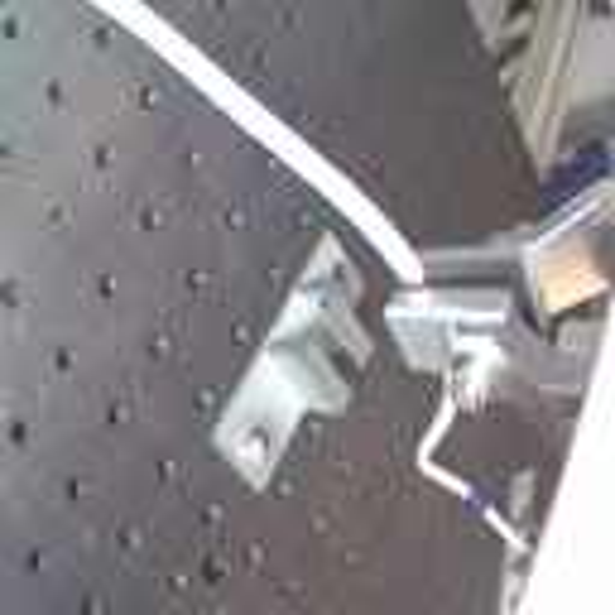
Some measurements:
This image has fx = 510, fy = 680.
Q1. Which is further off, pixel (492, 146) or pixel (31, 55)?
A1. Pixel (492, 146).

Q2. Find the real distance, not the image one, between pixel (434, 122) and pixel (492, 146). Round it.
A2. 6 centimetres.

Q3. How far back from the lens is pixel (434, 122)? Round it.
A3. 28 centimetres.

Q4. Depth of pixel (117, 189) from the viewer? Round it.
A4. 17 centimetres.

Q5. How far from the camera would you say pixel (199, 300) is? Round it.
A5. 19 centimetres.

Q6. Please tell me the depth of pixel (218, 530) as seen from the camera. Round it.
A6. 20 centimetres.

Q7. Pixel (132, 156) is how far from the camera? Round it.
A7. 18 centimetres.

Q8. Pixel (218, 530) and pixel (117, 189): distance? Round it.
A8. 11 centimetres.

